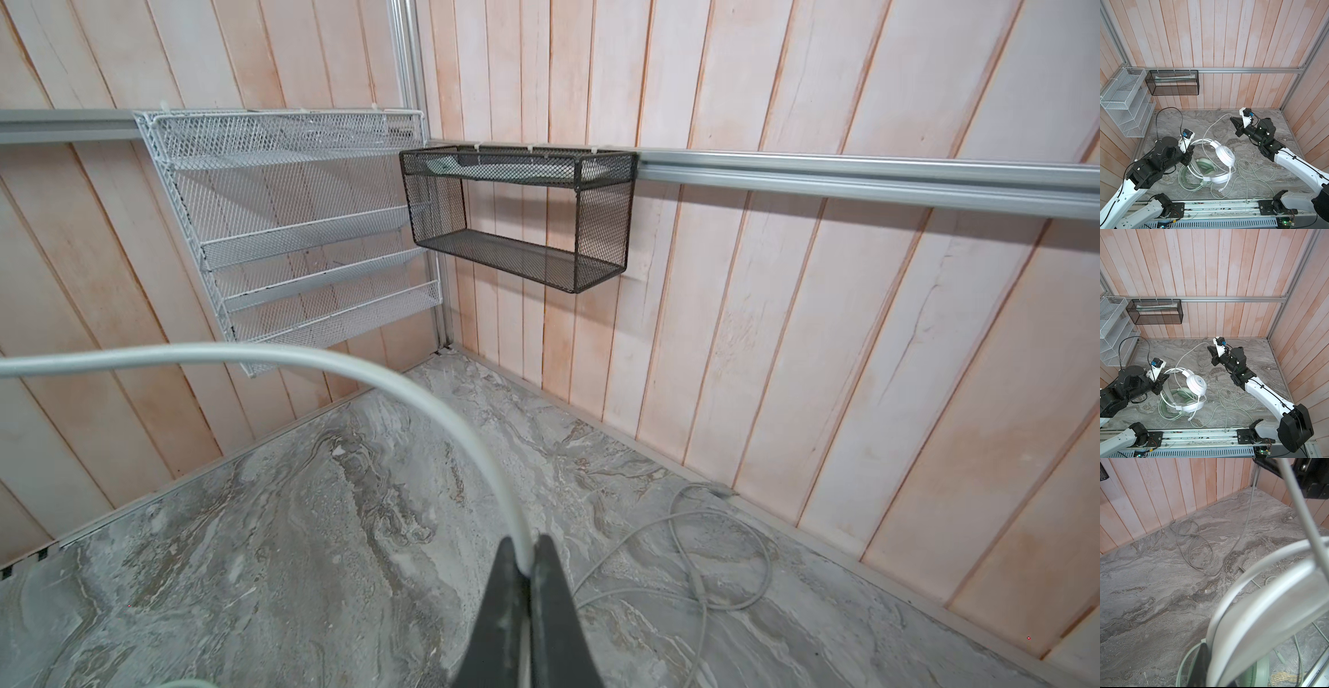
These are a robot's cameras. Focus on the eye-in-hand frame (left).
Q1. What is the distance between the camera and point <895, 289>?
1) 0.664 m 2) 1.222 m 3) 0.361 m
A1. 3

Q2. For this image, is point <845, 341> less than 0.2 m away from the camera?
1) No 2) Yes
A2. 1

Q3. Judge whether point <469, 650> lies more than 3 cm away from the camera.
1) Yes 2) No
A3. 1

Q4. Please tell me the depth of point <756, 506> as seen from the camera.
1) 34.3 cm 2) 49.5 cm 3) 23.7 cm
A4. 2

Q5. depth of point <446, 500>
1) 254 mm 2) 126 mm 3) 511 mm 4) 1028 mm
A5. 3

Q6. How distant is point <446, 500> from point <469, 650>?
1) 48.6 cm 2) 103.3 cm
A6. 1

